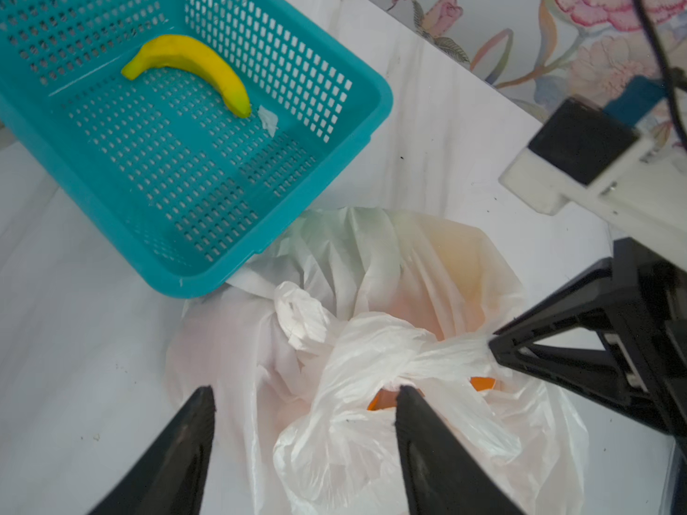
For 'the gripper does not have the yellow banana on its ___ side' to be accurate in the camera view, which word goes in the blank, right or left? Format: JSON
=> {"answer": "right"}
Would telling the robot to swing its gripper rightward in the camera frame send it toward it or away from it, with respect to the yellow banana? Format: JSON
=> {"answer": "away from it"}
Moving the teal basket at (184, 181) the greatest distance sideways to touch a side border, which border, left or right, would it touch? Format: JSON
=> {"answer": "right"}
